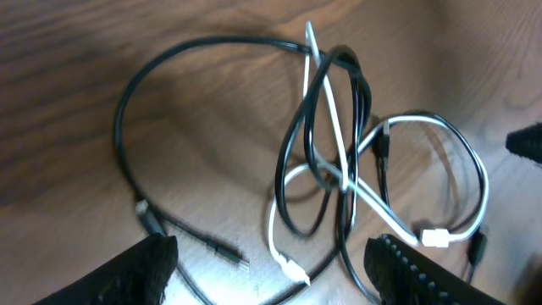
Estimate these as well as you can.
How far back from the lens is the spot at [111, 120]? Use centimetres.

17.1 centimetres

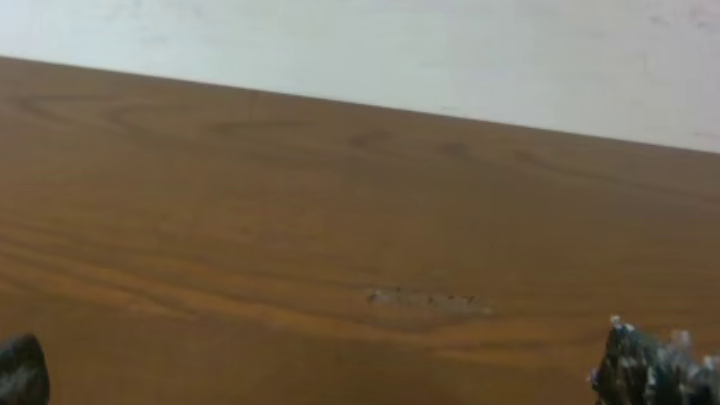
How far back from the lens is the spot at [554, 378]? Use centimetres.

32.7 centimetres

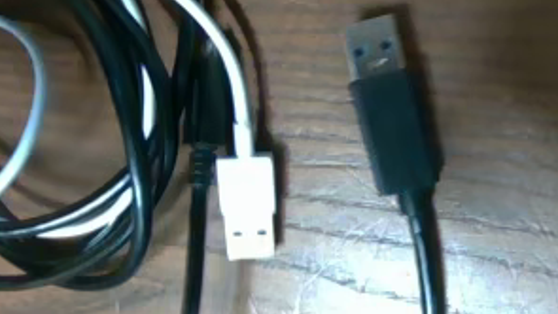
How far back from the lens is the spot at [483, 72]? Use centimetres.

13.4 centimetres

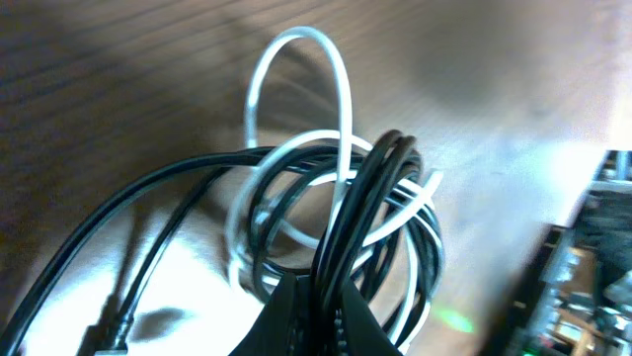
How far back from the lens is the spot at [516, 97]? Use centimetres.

31.0 centimetres

